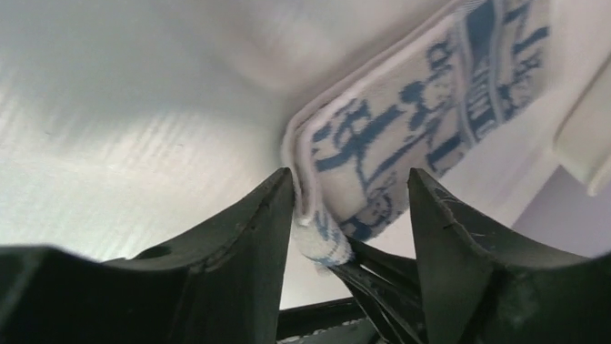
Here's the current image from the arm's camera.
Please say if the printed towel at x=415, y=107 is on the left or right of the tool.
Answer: right
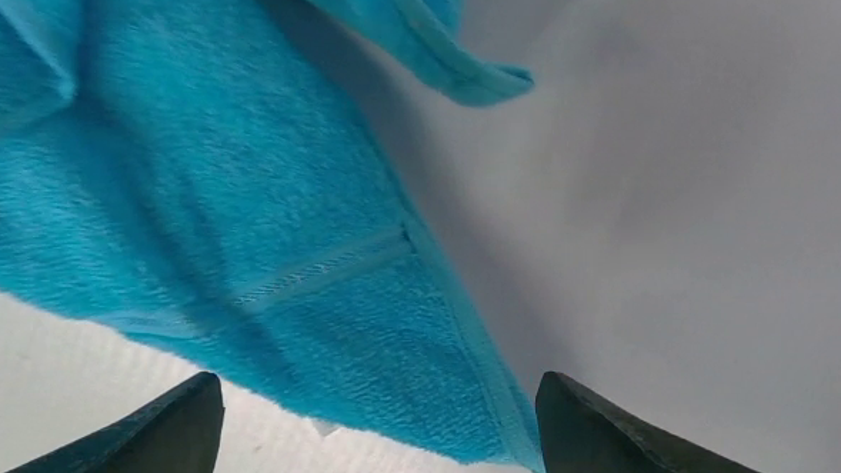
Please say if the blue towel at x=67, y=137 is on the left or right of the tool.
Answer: left
